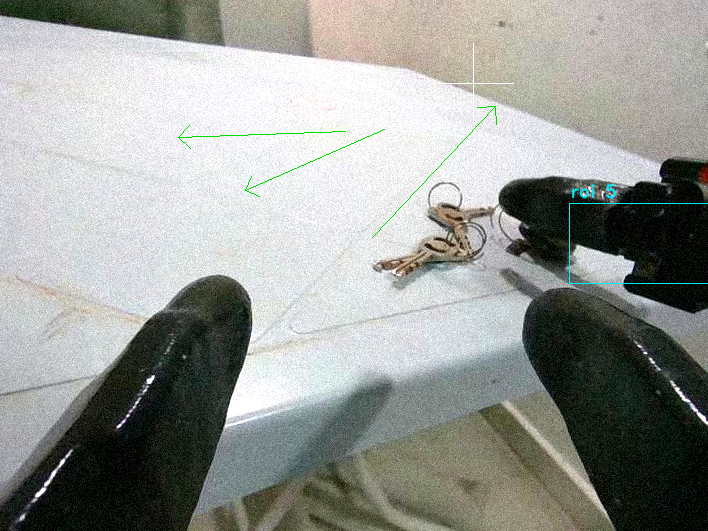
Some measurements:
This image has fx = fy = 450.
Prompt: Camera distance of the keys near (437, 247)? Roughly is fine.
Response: 25 cm

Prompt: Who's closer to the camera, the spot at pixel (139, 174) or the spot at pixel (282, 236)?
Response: The spot at pixel (282, 236)

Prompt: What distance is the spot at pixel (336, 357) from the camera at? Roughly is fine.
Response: 16 cm

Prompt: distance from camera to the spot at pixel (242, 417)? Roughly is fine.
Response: 14 cm

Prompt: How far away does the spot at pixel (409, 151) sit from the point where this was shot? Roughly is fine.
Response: 42 cm

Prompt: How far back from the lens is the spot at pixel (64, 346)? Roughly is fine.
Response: 15 cm

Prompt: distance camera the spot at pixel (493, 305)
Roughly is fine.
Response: 21 cm

